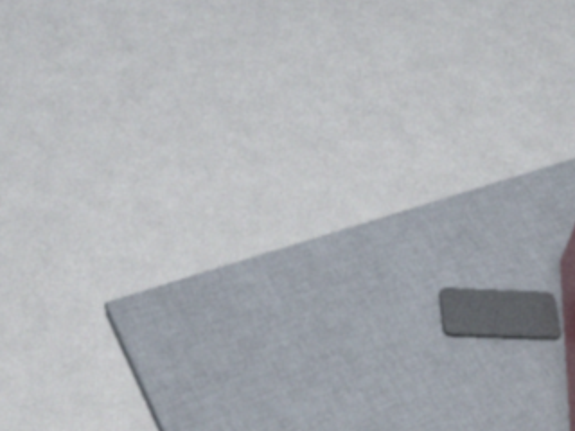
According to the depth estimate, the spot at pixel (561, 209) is 158 centimeters from the camera.
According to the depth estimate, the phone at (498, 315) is 144 centimeters from the camera.
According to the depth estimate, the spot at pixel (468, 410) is 135 centimeters from the camera.
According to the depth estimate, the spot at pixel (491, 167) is 291 centimeters from the camera.
